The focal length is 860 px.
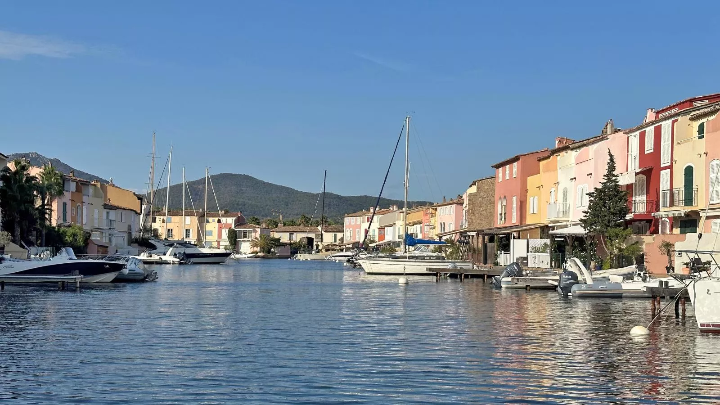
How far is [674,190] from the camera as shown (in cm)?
4797

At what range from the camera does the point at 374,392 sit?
1556 cm

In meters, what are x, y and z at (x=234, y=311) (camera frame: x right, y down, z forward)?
(-4.66, 4.04, 32.12)

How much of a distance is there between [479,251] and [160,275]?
91.9 feet

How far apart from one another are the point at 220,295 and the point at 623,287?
18695 mm

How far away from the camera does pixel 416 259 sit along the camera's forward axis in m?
65.1

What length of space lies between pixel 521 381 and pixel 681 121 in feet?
117

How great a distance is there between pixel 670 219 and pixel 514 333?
91.1 ft

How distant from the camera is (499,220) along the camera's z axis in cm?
7838

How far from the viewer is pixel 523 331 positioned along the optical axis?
25.6 meters

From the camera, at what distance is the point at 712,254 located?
25.1m

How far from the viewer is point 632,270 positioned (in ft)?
139

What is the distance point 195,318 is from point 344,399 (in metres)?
15.0

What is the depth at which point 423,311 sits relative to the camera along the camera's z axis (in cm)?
3238

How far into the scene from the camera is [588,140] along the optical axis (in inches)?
2408

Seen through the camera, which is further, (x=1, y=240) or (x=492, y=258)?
(x=492, y=258)

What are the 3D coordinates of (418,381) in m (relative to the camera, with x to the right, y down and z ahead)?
(1.13, 3.46, 16.69)

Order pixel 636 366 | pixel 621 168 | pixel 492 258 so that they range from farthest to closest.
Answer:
pixel 492 258 > pixel 621 168 > pixel 636 366

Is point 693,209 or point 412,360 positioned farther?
point 693,209

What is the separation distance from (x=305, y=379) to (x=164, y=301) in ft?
69.4

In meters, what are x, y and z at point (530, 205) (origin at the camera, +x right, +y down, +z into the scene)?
(14.15, 0.24, 71.62)

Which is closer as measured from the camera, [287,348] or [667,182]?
[287,348]

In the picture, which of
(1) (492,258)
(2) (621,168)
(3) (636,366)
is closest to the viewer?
(3) (636,366)
